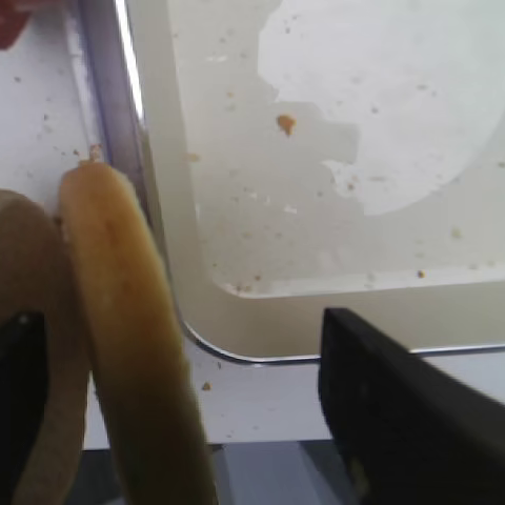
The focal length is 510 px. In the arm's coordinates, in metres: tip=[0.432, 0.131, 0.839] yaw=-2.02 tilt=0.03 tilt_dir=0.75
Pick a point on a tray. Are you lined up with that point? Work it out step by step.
Tray: pixel (190, 263)
Spot straight below the gripper: (184, 347)
Offset right in the image ≈ 0.001 m
Offset up in the image ≈ -0.005 m, after correcting for the viewing angle (in raw pixels, the point is above the landing spot)
Image right, in the arm's axes = (cos(yaw), sin(yaw)) = (cos(-2.02), sin(-2.02)) = (-0.434, -0.901)
Image up, in the arm's axes = (-sin(yaw), cos(yaw)) = (0.901, -0.434)
Move = offset right × image right + offset up × image up = 0.001 × (-0.434, -0.901) + (-0.005) × (0.901, -0.434) = (-0.005, 0.001) m
New position = tip + move = (0.432, 0.131) + (-0.005, 0.001) = (0.427, 0.132) m
Length of the move = √((-0.005)² + 0.001²) = 0.005 m
Lined up (within 0.02 m)? 0.005 < 0.02, so yes
